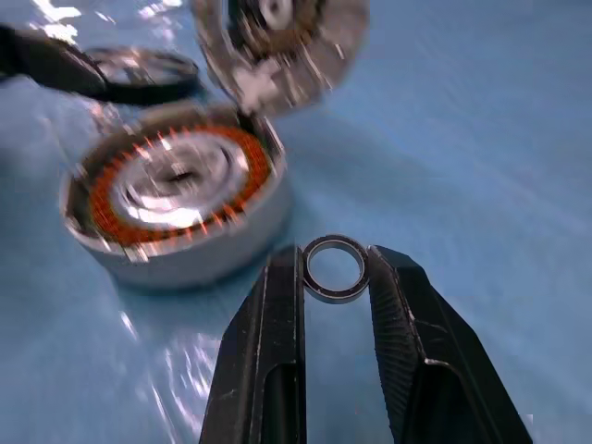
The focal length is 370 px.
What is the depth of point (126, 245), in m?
0.141
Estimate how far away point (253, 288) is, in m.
0.079
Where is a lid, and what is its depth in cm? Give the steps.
Location: (276, 53)
Opposite edges: (205, 57), (354, 57)
Size in the image = 354 − 205 = 149 px
Real size ≈ 6.7 cm
Depth = focal length × real size ÷ size in the image = 370 × 6.7 ÷ 149 = 16.6 cm
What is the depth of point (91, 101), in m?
0.291
